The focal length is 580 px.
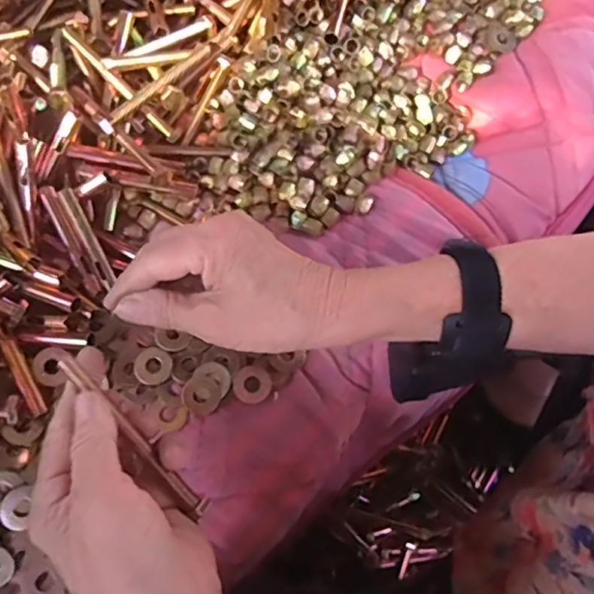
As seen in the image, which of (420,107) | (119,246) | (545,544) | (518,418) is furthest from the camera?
(518,418)

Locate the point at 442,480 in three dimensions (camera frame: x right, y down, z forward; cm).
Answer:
(18.3, 23.1, 73.2)

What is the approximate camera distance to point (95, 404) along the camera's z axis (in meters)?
0.28

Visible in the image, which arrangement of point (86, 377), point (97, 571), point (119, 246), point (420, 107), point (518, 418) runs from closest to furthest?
point (97, 571) → point (86, 377) → point (119, 246) → point (420, 107) → point (518, 418)

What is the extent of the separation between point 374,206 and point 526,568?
254mm

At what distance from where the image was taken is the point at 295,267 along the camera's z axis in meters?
0.31

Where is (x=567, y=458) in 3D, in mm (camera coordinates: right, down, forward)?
(187, 112, 403)

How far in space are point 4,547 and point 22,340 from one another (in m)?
0.12

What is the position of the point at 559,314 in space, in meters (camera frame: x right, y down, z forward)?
(0.136, 0.009, 0.302)

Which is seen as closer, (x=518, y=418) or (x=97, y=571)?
(x=97, y=571)

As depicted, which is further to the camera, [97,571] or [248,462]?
[248,462]

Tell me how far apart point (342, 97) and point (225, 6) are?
15.4 centimetres

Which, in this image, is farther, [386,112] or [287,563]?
[287,563]

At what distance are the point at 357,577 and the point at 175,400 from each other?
489mm

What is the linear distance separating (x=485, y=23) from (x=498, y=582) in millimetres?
424

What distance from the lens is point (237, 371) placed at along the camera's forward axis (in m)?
0.38

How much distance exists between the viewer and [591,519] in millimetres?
307

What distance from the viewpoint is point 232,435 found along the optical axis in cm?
36.7

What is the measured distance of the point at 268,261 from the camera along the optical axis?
0.30 metres

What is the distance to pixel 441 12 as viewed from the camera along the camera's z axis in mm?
493

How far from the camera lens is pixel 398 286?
1.000ft

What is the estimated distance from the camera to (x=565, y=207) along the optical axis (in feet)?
1.48

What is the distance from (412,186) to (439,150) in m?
0.05
